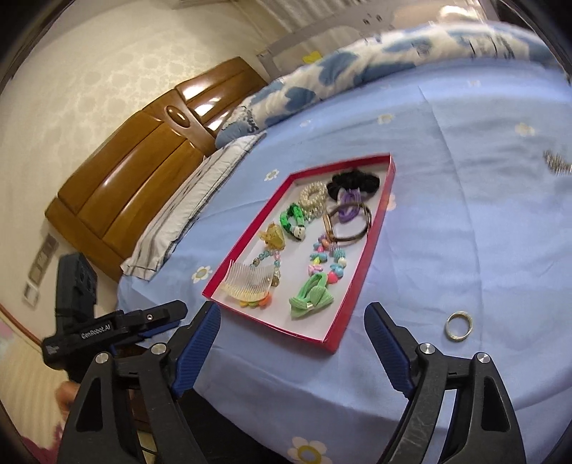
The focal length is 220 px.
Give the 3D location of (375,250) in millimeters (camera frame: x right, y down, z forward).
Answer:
(93, 5, 230)

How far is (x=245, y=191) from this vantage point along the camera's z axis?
57.0cm

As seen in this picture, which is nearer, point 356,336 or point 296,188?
point 356,336

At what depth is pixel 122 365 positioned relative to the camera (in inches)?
2.25

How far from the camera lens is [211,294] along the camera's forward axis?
311mm

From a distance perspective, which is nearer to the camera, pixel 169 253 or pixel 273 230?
pixel 273 230

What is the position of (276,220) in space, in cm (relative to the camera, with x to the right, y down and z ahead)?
(-2.5, -4.3, 38.7)

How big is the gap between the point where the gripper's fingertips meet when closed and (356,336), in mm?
86

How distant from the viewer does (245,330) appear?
9.69 inches

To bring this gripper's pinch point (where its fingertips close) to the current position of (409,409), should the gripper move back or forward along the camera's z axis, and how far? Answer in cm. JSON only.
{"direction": "back", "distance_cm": 8.5}

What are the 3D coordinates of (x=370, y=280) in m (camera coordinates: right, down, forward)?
(0.080, 0.035, 0.209)

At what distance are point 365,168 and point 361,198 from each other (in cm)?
7.2

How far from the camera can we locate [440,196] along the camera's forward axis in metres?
0.22

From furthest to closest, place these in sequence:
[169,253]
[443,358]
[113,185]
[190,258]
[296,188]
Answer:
[113,185], [169,253], [190,258], [296,188], [443,358]

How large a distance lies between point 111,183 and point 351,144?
104.2 cm

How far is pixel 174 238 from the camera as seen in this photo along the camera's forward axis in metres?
0.62

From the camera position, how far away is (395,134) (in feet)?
1.18

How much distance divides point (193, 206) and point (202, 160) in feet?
1.88

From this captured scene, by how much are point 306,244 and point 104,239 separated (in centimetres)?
97.0

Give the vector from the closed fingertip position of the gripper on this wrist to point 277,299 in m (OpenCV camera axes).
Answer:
(-0.017, 0.029, 0.128)

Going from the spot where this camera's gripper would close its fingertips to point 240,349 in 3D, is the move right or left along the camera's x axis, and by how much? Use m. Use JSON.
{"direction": "left", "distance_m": 0.059}

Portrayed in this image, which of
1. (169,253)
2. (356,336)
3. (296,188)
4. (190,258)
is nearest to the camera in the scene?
(356,336)

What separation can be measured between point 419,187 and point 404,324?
18.6 centimetres

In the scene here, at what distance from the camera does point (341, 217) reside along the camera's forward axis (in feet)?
0.94

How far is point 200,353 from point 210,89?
160.2cm

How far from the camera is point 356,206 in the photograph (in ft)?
0.91
